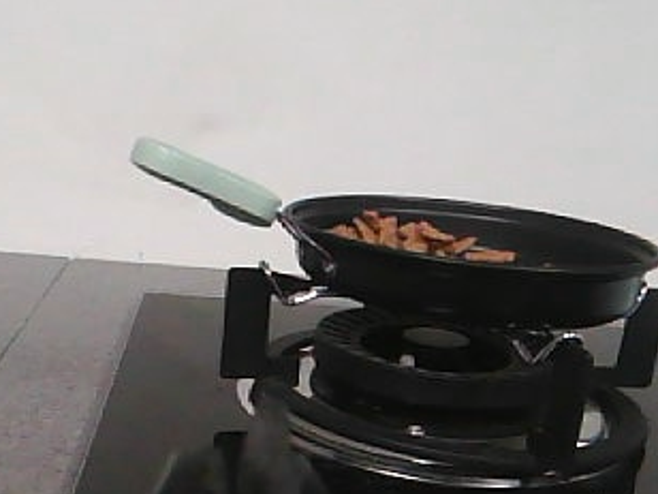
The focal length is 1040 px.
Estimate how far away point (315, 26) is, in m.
0.702
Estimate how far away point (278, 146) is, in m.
0.725
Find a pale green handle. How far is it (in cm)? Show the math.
Position in the image: (208, 178)
Endpoints: (136, 146), (279, 217)
Apparent span = √((279 − 136)² + (217 − 146)²) = 160 px
Actual span ≈ 6.4 cm
Depth = focal length × actual span ÷ apparent span = 1040 × 6.4 ÷ 160 = 41.6 cm
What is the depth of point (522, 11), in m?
0.701
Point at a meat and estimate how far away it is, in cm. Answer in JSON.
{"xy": [424, 236], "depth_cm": 50.2}
